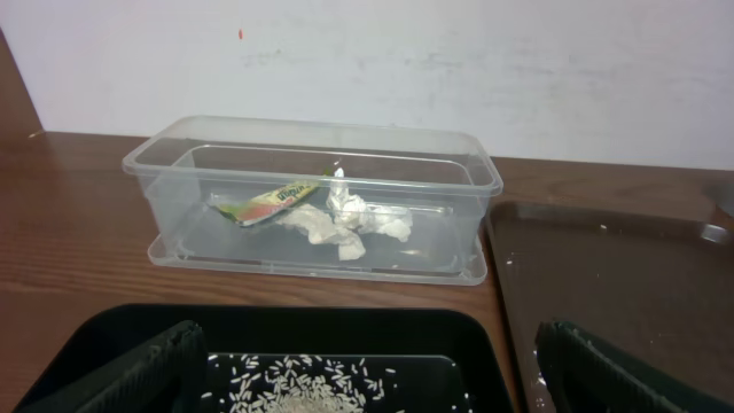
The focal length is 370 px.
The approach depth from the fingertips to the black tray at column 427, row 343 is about 0.133 meters.
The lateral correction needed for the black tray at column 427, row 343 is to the right.
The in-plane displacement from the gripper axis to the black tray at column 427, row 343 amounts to 0.043 meters right and 0.140 meters down.
